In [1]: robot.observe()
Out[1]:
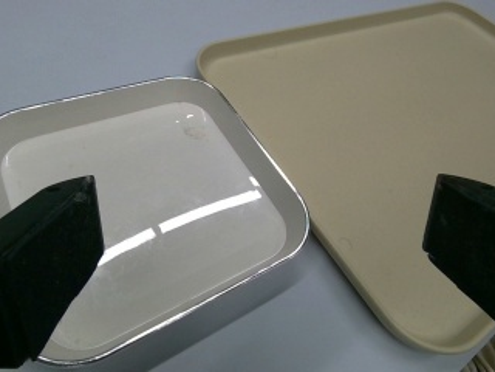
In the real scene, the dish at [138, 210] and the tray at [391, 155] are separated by 18.6 centimetres, point to point.
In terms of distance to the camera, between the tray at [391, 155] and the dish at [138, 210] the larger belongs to the tray.
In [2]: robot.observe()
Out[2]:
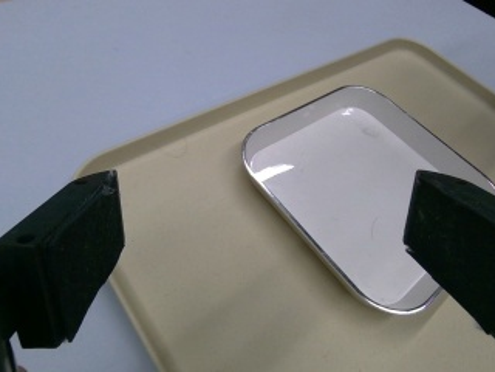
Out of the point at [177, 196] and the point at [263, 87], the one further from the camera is the point at [263, 87].
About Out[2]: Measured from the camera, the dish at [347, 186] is 24.8 centimetres away.
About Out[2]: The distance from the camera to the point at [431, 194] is 8.9 centimetres.
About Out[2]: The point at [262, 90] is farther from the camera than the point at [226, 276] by 8.2 centimetres.
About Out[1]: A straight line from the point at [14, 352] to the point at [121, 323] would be 10.1 centimetres long.
